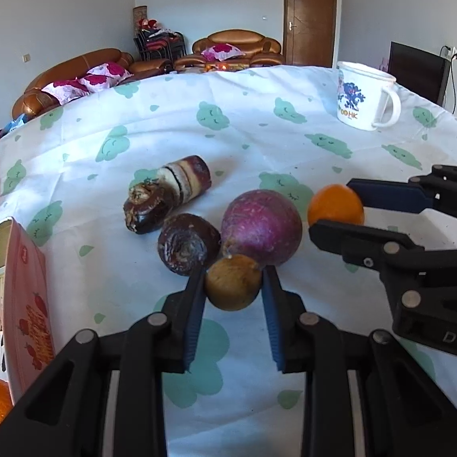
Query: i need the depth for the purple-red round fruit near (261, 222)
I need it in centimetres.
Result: I'd say 13.2 centimetres.
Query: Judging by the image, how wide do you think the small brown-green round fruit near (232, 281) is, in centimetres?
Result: My estimate is 2.5 centimetres.
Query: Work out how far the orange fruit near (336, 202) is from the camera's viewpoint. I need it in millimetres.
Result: 125 millimetres from the camera.
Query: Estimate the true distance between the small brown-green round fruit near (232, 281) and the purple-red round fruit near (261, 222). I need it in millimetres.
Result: Looks like 41 millimetres.
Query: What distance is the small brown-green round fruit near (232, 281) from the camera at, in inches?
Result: I'd estimate 4.1 inches.
